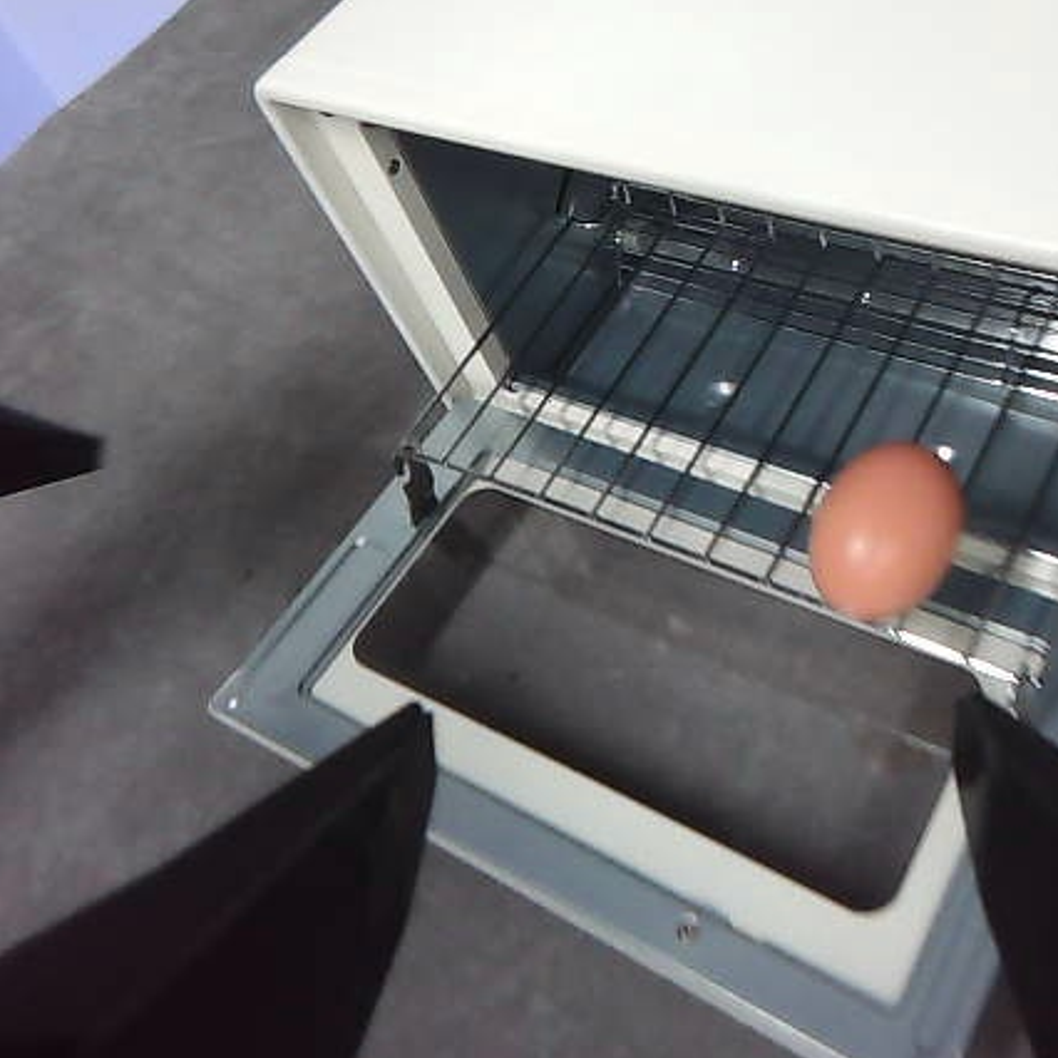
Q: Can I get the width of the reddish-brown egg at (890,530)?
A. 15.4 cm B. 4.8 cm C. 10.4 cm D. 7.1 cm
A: B. 4.8 cm
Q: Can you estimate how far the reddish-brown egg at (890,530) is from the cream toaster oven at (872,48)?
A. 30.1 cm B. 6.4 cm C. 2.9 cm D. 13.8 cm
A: D. 13.8 cm
